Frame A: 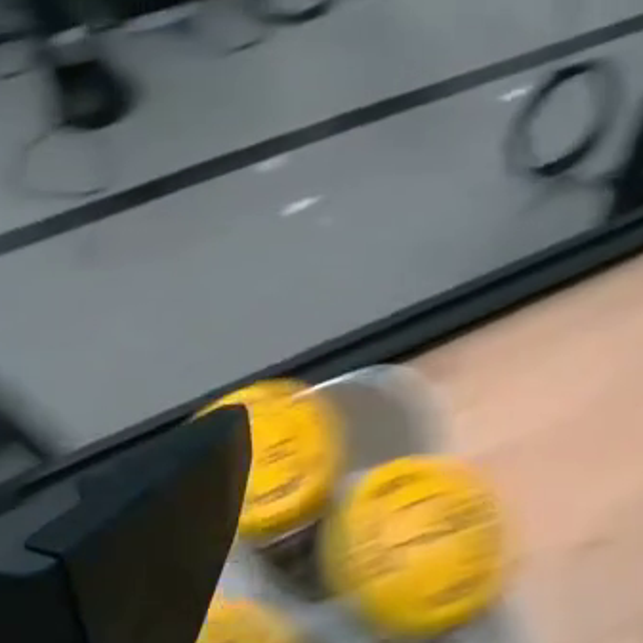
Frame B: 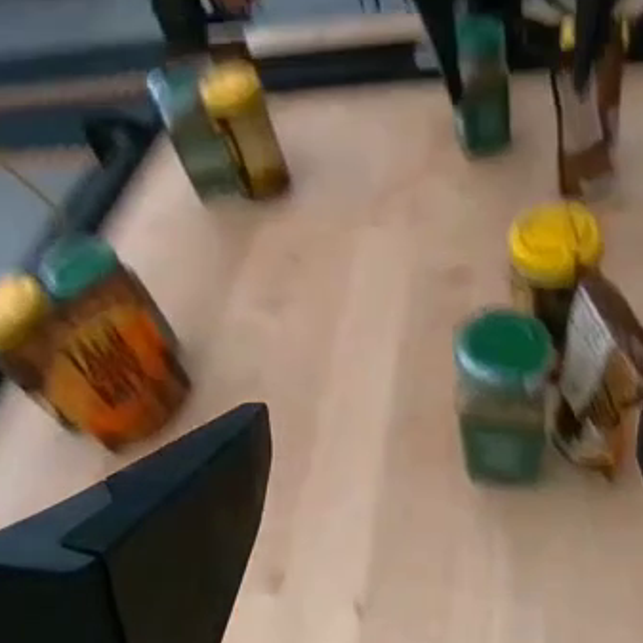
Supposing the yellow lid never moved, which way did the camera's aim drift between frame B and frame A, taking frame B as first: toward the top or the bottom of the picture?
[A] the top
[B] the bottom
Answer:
A
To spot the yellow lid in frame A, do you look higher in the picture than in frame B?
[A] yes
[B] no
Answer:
B
